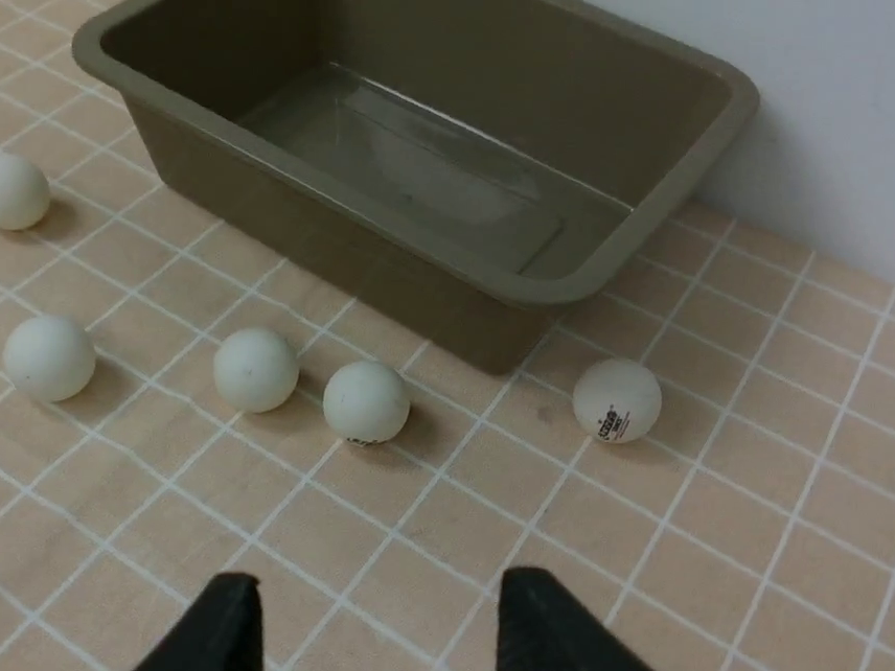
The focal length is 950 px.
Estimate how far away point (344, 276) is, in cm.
49.5
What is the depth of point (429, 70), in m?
0.602
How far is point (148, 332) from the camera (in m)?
0.483
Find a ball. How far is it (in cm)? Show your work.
Location: (618, 393)
Endpoints: (573, 401), (661, 401)
Span in the image = 661 - 573 = 88 px
Actual span: about 3.9 cm
Depth = focal length * actual span / span in the image = 950 * 3.9 / 88 = 42.1 cm
